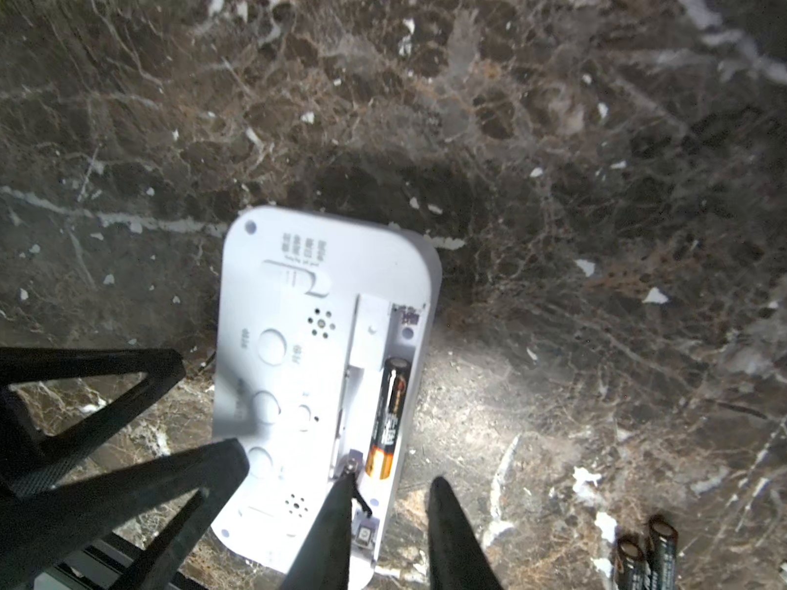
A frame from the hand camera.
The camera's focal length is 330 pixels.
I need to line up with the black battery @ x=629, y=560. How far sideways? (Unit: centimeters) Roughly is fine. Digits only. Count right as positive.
+10
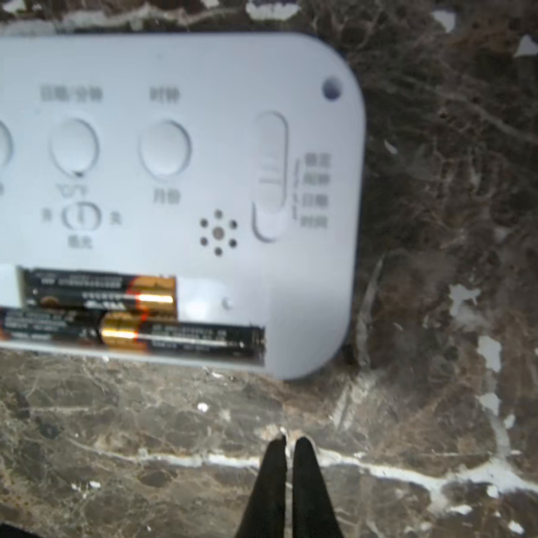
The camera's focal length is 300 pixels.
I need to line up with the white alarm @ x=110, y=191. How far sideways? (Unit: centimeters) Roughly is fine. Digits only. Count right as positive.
-4
